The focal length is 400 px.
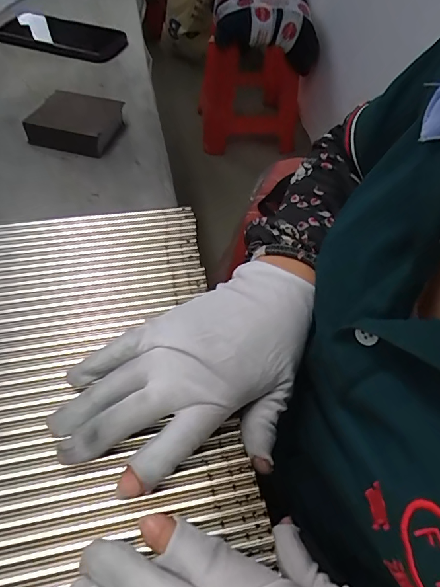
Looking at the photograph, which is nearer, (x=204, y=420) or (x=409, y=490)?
(x=409, y=490)

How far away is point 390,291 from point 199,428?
122mm

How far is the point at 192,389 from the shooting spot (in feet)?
0.74

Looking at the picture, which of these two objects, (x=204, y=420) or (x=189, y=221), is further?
(x=189, y=221)

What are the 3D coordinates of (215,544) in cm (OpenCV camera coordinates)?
(-0.2, 11.8, 18.9)

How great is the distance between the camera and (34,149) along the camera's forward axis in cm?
39.6

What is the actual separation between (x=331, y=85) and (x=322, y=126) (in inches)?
5.85

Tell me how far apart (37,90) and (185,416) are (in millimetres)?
432

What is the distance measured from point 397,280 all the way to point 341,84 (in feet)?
5.54

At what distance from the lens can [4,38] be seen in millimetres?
517

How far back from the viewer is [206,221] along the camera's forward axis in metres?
1.66

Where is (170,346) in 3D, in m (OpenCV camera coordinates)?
(-0.029, 0.031, 0.237)

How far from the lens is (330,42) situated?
147.2 centimetres

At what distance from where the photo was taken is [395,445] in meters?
0.16

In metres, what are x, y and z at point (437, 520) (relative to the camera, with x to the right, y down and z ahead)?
(0.075, 0.078, 0.138)

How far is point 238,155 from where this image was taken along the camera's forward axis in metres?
1.65

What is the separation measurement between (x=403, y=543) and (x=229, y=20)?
5.067ft

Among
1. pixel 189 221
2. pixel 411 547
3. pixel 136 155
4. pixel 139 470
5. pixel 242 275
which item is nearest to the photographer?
pixel 411 547

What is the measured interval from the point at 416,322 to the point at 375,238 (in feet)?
0.16

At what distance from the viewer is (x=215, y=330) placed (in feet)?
0.79

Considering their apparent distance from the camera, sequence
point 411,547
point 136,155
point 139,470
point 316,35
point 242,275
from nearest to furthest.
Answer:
point 411,547 < point 139,470 < point 242,275 < point 136,155 < point 316,35

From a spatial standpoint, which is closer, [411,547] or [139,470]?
[411,547]

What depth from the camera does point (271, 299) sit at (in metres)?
0.25
